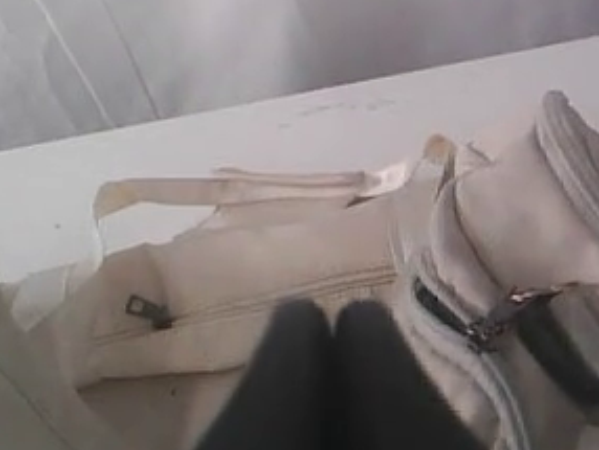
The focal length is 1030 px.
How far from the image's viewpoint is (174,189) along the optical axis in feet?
2.258

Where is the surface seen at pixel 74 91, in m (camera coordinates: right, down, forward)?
(-0.202, -0.120, 0.920)

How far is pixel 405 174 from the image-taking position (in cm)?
64.5

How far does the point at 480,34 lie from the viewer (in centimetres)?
80.7

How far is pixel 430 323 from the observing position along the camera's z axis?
39.0 cm

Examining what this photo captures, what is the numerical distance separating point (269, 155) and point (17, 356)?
266mm

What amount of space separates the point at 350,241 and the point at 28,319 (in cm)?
19.3

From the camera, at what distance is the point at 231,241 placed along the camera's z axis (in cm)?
60.4

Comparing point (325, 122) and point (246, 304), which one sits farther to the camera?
point (325, 122)

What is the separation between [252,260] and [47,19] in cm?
38.9

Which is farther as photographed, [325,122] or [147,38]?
[147,38]

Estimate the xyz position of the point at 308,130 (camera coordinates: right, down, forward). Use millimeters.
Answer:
(7, -68, 748)

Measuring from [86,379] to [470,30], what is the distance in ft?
1.357

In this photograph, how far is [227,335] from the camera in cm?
57.6

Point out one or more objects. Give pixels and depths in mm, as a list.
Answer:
- bag (275,281): 581 mm

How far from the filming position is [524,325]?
0.375m

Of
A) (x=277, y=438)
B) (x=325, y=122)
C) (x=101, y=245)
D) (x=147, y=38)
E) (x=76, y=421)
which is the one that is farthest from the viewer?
(x=147, y=38)

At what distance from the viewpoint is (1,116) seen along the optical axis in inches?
37.60
